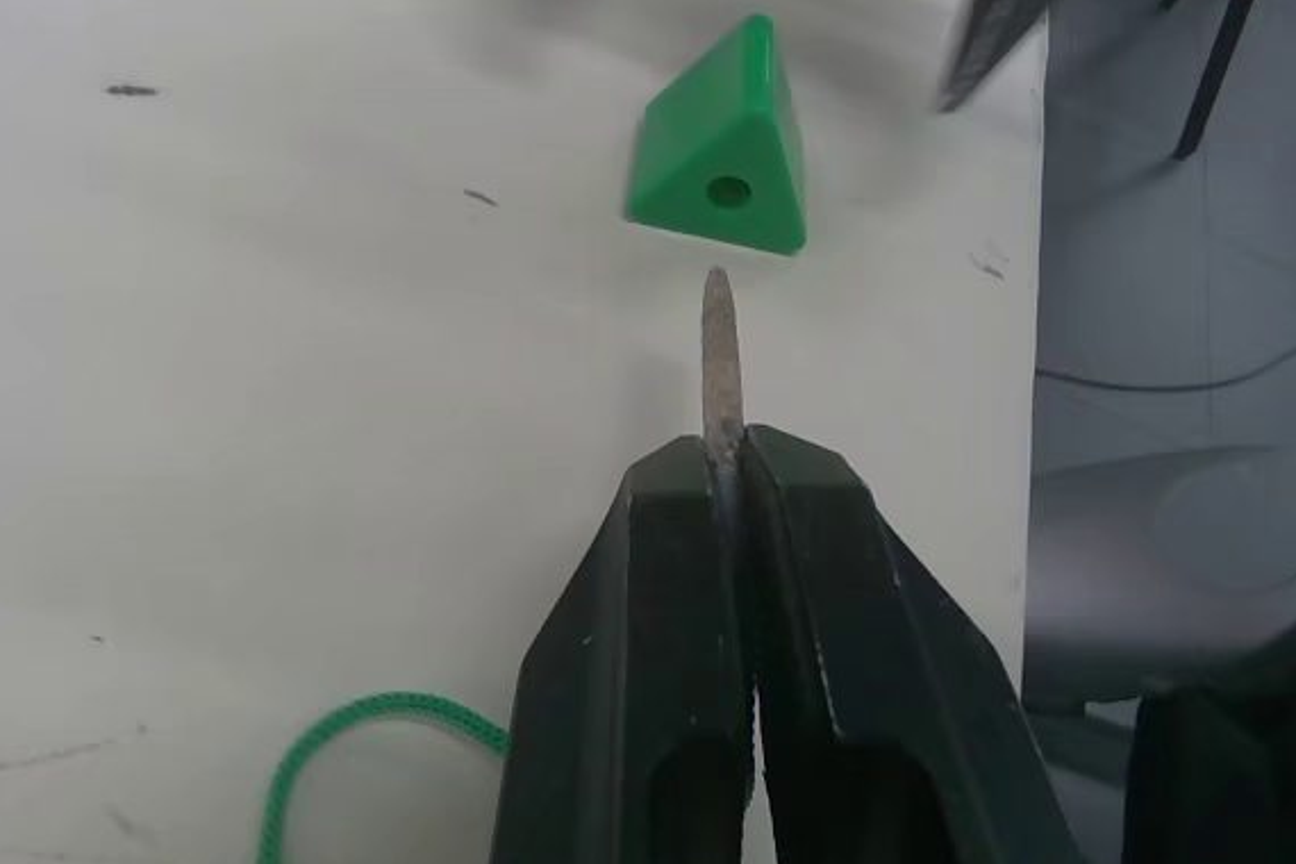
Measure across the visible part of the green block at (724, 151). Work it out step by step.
True size ≈ 3.9 cm
Endpoints: (713, 238), (742, 22)
Apparent size = √((742 - 713)² + (238 - 22)²) = 218 px
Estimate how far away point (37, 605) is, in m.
0.105
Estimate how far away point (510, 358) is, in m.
0.137
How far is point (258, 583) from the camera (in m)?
0.111
